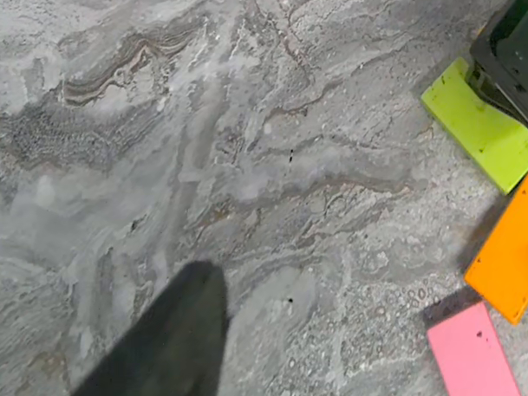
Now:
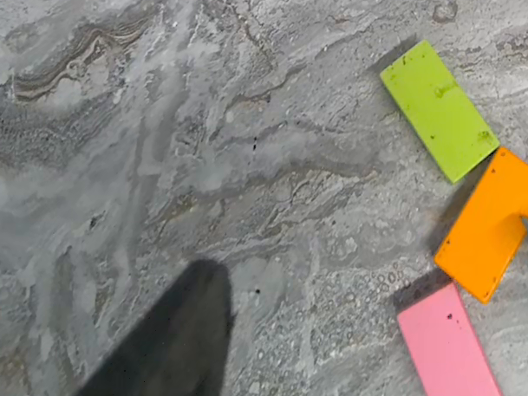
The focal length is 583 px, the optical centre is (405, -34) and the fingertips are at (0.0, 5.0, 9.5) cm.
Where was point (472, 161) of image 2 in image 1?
[514, 181]
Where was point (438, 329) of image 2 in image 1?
[467, 347]
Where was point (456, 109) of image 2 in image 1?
[495, 129]
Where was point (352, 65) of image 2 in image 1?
[387, 83]
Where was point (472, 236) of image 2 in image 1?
[502, 255]
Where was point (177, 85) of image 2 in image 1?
[218, 95]
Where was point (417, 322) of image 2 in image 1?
[446, 339]
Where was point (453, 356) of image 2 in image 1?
[481, 374]
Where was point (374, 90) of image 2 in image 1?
[408, 108]
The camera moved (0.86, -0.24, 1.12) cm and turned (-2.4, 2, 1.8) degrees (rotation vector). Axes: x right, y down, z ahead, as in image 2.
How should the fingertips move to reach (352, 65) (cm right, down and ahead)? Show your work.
In image 1: (387, 83)
Lens distortion: small
Corrected for the turn = (387, 83) rotated by (2.4, -2, -1.8) degrees = (370, 59)
Parallax in x = 370 - 352 = 18 px
Pixels from centre = 370 - 405 = -35 px
Depth = (focal length × move right - pixels from centre × move ahead) / parallax = (583 × 0.86 - (-35) × 1.12) / 18 = (501.38 - (-39.2)) / 18 = 540.58 / 18 = 30.0 cm
Right of the camera ≈ -2.8 cm
Down from the camera ≈ 4.8 cm
Offset = (right, down, depth) - fingertips = (-2.8, 4.8, 30.0) - (0.0, 5.0, 9.5) = (-2.8, -0.2, 20.5) cm
If I closed now, would that point be between the fingertips? no
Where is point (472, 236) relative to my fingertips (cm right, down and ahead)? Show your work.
In image 1: (502, 255)
Lens distortion: small, but non-square pixels can throw off triangulation
Estimated depth ≈ 26.4 cm
Right of the camera ≈ 3.1 cm
Down from the camera ≈ 11.5 cm
Offset = (right, down, depth) - fingertips = (3.1, 11.5, 26.4) - (0.0, 5.0, 9.5) = (3.1, 6.5, 16.9) cm
If I closed now, would that point be between the fingertips? no
